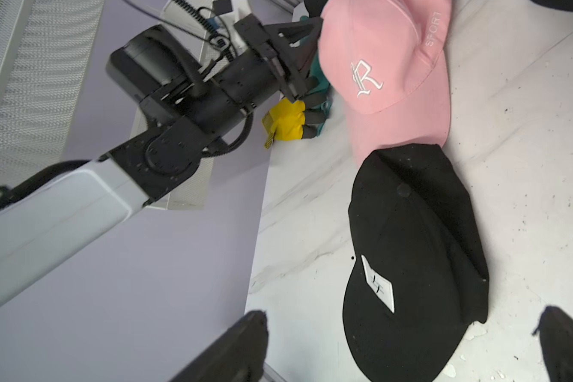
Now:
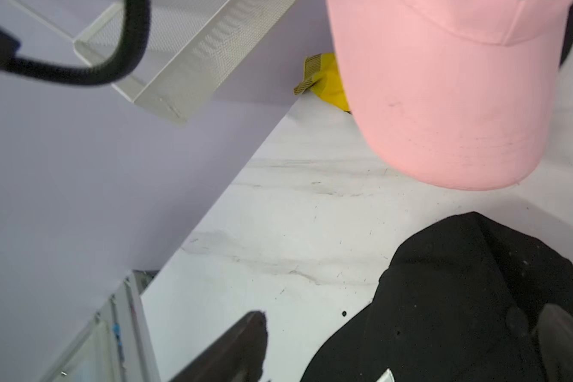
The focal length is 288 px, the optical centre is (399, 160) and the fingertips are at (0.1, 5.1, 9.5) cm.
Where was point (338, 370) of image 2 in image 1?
[357, 287]
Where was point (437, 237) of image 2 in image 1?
[360, 176]
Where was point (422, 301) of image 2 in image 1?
[363, 213]
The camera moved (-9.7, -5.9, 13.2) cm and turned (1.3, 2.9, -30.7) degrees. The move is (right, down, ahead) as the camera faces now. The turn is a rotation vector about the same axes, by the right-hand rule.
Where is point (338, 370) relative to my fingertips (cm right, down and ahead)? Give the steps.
Same point in image 1: (357, 287)
Lens distortion: small
With the camera's turn undone = (357, 287) rotated by (-1.3, -2.9, 30.7) degrees = (280, 252)
Disparity in y = 252 − 370 = -118 px
Pixels from centre = 252 − 160 = 92 px
Depth = (focal length × move down − pixels from centre × move ahead) ÷ disparity = (288 × (-5.9) − 92 × 13.2) ÷ (-118) = (-1699.2 − 1214.4) ÷ (-118) = -2913.6 ÷ (-118) = 24.7 cm
Right of the camera ≈ -5.3 cm
Down from the camera ≈ 16.8 cm
Offset = (right, down, depth) − fingertips = (-5.3, 16.8, 24.7) − (0.1, 5.1, 9.5) = (-5.4, 11.7, 15.2) cm
If I closed now, would that point be between the fingertips? no
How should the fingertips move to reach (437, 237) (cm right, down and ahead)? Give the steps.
Same point in image 1: (360, 176)
Lens distortion: small
With the camera's turn undone = (360, 176) rotated by (-1.3, -2.9, 30.7) degrees = (341, 156)
Disparity in x = 341 − 437 = -96 px
Pixels from centre = 341 − 399 = -58 px
Depth = (focal length × move right − pixels from centre × move ahead) ÷ disparity = (288 × (-9.7) − (-58) × 13.2) ÷ (-96) = (-2793.6 − (-765.6)) ÷ (-96) = -2028 ÷ (-96) = 21.1 cm
Right of the camera ≈ 2.7 cm
Down from the camera ≈ 5.2 cm
Offset = (right, down, depth) − fingertips = (2.7, 5.2, 21.1) − (0.1, 5.1, 9.5) = (2.6, 0.1, 11.6) cm
If I closed now, would that point be between the fingertips? no
